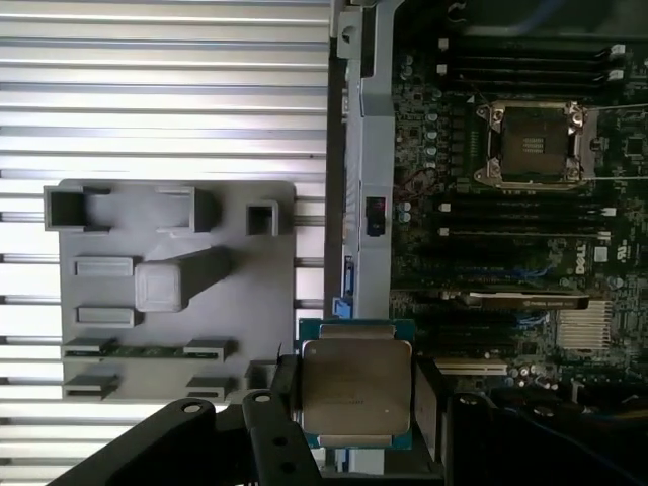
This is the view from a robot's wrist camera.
the spot at (614, 184) minus the spot at (305, 451) depth: 26.8cm
the spot at (159, 256) minus the small silvery-grey square cpu @ (355, 387) depth: 21.3cm
the spot at (404, 237) minus the spot at (587, 302) depth: 6.2cm
estimated depth of the spot at (182, 102): 36.5cm
the spot at (488, 231) z distance from camera: 35.1cm
the spot at (159, 256)–the small silvery-grey square cpu @ (355, 387) distance: 27.3cm
distance between the spot at (182, 102) and the spot at (305, 451): 35.4cm
